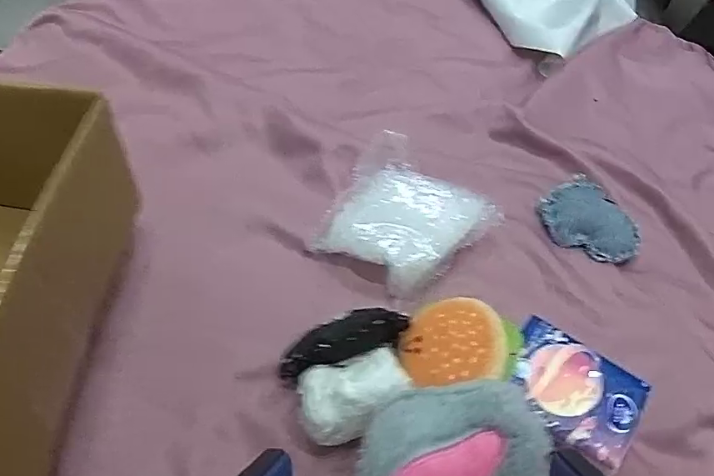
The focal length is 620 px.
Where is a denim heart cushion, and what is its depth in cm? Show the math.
Location: (589, 224)
Edges: (553, 189), (622, 263)
Apparent size = √((622 − 553)² + (263 − 189)²) = 101 px
Physical size ≈ 5.9 cm
Distance from the camera = focal length × physical size / apparent size = 620 × 5.9 / 101 = 36.2 cm
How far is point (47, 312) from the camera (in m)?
0.202
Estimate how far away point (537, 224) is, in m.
0.347
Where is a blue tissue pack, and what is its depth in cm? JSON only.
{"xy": [585, 395], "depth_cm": 26.8}
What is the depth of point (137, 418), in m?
0.248
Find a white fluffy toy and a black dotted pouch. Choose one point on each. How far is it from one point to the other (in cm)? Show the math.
White fluffy toy: pixel (347, 395), depth ≈ 23.0 cm
Black dotted pouch: pixel (339, 337), depth ≈ 24.3 cm
Offset in the image plane ≈ 2.2 cm
Depth offset = 24.3 − 23.0 = 1.3 cm
Distance = √(offset in the image plane² + depth offset²) = √(2.2² + 1.3²) = 2.6 cm
